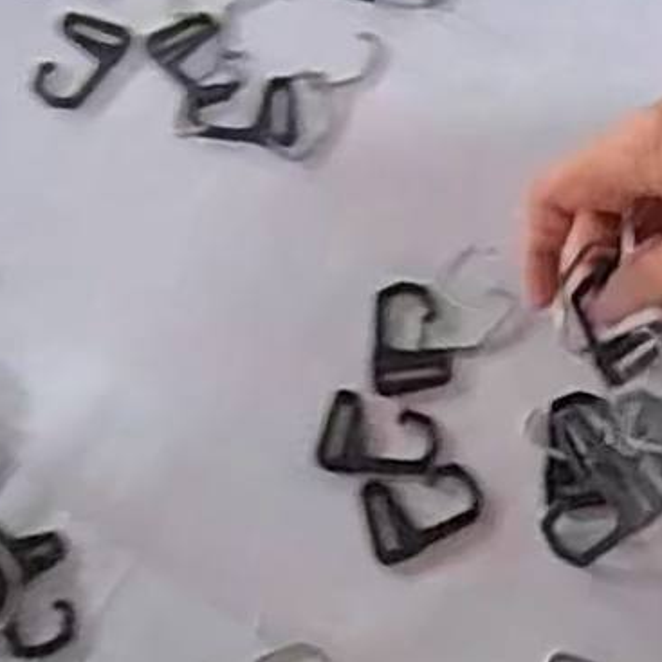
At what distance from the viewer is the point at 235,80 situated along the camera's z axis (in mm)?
538

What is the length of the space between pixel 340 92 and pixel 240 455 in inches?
5.84

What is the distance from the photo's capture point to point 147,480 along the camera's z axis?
1.598 ft

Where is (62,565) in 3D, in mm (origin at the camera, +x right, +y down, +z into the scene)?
(-91, 80, 476)

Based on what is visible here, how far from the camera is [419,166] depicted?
1.697 ft

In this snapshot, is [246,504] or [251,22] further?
[251,22]

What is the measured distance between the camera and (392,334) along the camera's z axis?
19.66 inches

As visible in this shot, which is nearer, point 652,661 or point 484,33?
point 652,661

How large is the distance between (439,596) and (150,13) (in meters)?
0.258

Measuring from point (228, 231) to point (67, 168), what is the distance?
0.222ft

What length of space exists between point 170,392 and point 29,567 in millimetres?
78

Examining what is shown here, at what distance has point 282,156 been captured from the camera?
526 millimetres

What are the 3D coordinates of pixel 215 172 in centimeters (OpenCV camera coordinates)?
(-4.4, -6.1, 52.7)

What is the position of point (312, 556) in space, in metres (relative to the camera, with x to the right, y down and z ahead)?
(-0.006, 0.078, 0.472)

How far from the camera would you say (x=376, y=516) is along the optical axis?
475mm

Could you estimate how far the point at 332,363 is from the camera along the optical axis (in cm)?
49.7

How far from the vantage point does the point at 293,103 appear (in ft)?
1.759

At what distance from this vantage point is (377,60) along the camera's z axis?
53.9cm

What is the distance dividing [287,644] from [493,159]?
19.4 centimetres

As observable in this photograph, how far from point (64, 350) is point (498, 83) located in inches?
7.68

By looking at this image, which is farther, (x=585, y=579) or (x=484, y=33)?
(x=484, y=33)
